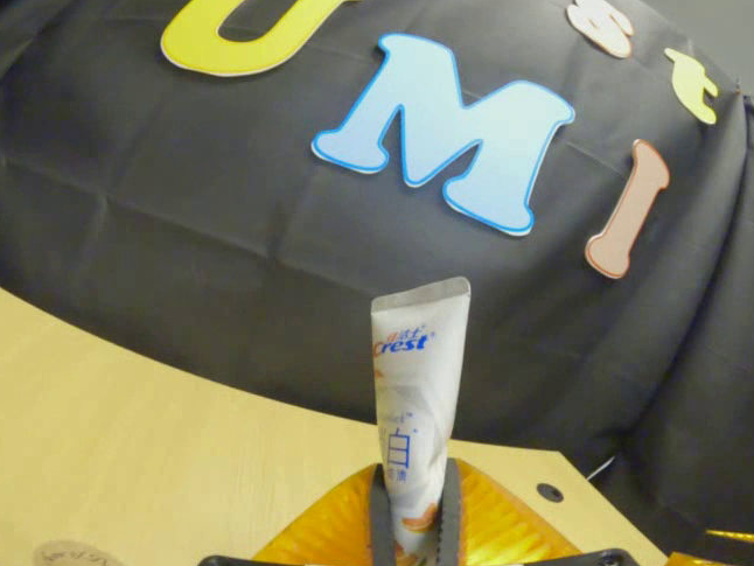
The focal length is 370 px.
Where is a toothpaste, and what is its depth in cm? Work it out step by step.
Pixel: (416, 391)
Edges: (376, 409), (454, 419)
Size in pixels = √((454 − 376)² + (419 − 409)²) = 79 px
True size ≈ 2.4 cm
Depth = focal length × true size ÷ size in pixels = 370 × 2.4 ÷ 79 = 11.2 cm
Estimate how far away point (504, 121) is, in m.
0.601
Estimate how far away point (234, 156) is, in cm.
51.4
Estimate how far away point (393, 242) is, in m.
0.627
